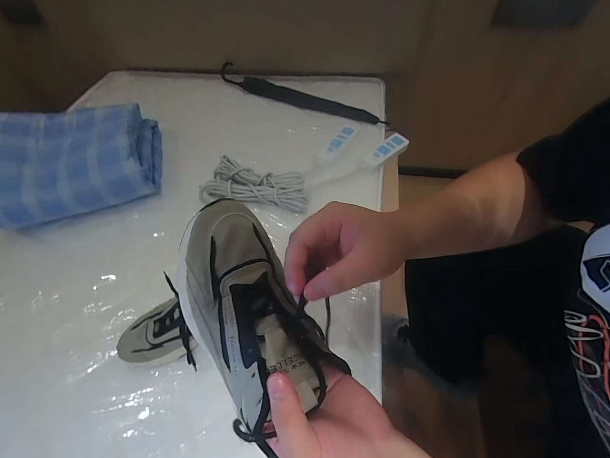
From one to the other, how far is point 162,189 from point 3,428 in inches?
21.50

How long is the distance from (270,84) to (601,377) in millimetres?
1042

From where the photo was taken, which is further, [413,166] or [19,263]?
[413,166]

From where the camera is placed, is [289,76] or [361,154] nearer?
[361,154]

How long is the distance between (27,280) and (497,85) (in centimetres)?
151.0

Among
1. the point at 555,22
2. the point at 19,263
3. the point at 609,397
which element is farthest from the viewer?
the point at 555,22

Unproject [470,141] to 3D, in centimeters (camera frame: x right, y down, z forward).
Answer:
(74.4, -39.5, 129.0)

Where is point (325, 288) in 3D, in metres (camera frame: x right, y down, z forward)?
(0.016, 0.048, 0.230)

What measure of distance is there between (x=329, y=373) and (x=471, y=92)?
1.20m

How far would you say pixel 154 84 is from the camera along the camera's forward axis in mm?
1072

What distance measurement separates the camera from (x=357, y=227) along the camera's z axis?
236 millimetres

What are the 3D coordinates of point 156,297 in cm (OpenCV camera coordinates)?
(-31.8, 14.7, 61.5)

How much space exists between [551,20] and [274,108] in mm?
833

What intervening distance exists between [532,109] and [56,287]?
162.3cm

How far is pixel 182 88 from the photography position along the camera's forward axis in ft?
3.42

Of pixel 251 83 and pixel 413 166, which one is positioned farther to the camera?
pixel 413 166

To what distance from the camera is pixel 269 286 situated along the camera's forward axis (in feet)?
0.91

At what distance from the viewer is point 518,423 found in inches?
17.51

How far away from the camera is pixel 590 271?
267 millimetres

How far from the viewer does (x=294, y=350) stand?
24.5 cm

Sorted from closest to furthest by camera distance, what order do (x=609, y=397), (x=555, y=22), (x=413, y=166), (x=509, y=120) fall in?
(x=609, y=397) → (x=555, y=22) → (x=509, y=120) → (x=413, y=166)

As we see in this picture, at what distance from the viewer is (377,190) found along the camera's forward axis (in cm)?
80.2

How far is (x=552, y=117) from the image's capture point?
1.13 metres
